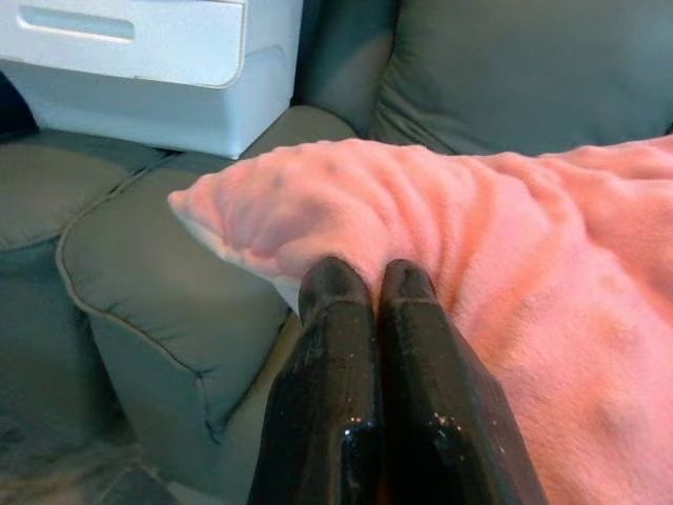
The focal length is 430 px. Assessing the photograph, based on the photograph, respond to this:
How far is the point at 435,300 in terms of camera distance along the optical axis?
79 mm

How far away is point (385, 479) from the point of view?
0.06 m

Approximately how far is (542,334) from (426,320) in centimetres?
3.6

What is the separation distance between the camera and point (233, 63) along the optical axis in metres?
0.47

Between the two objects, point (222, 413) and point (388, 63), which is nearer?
point (222, 413)

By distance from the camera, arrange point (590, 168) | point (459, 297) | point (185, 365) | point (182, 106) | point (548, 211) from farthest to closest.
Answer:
point (182, 106) > point (185, 365) > point (590, 168) > point (548, 211) > point (459, 297)

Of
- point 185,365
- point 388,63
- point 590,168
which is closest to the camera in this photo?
point 590,168

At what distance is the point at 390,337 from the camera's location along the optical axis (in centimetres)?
7.3

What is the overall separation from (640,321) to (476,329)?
0.125ft

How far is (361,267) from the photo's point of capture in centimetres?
9.3

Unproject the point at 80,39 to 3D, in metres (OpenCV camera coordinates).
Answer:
(-0.292, -0.236, 0.471)

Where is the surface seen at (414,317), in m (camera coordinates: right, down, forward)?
(0.012, 0.011, 0.072)

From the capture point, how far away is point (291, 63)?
0.79 meters

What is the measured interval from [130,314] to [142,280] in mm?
37

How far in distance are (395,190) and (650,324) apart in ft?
0.23

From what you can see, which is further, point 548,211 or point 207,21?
point 207,21

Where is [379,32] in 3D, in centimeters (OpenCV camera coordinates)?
(7.2, -42.5, 82.4)

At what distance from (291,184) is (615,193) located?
4.05 inches

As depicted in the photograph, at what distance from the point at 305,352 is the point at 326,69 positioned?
87.8cm

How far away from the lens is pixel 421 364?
6.3 centimetres

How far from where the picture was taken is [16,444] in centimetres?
83.9

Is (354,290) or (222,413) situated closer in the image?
(354,290)

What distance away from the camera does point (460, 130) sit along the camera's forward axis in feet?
2.49
